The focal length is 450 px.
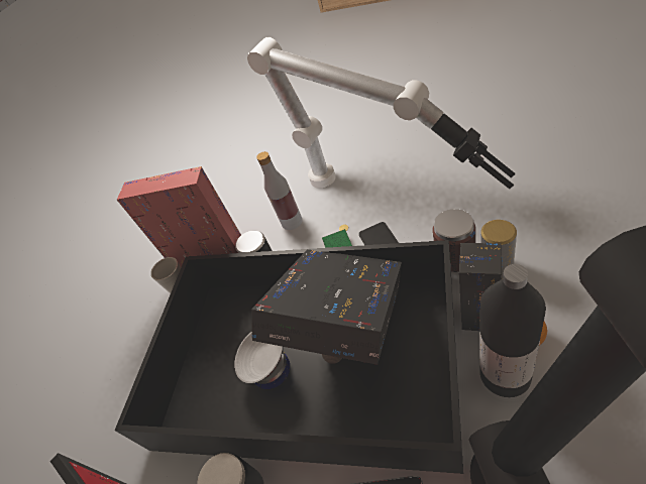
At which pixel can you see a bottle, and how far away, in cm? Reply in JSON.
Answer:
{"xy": [280, 194], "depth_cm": 111.4}

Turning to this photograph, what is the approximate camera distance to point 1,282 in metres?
1.378

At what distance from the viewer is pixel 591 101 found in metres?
1.237

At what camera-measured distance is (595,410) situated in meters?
0.450

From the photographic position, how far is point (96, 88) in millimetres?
2190

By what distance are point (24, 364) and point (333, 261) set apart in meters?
0.846

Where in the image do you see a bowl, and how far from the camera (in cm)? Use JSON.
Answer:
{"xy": [256, 360], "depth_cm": 92.3}

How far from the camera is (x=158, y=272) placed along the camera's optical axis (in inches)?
43.00

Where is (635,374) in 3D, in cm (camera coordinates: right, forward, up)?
(27.5, 39.7, -11.7)

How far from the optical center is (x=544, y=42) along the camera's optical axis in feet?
4.848

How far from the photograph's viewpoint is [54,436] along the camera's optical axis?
0.978 metres

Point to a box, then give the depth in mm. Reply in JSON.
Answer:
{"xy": [476, 278], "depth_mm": 761}

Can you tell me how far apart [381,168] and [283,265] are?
44.3cm

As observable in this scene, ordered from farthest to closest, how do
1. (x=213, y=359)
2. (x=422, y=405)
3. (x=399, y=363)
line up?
(x=213, y=359), (x=399, y=363), (x=422, y=405)

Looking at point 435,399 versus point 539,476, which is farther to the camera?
point 435,399

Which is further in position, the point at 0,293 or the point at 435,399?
the point at 0,293

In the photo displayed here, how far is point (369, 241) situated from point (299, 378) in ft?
1.219

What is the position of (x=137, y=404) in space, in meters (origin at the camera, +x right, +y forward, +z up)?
(-0.354, 0.861, -0.311)

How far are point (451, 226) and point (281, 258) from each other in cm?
37.2

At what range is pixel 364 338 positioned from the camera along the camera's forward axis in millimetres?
672
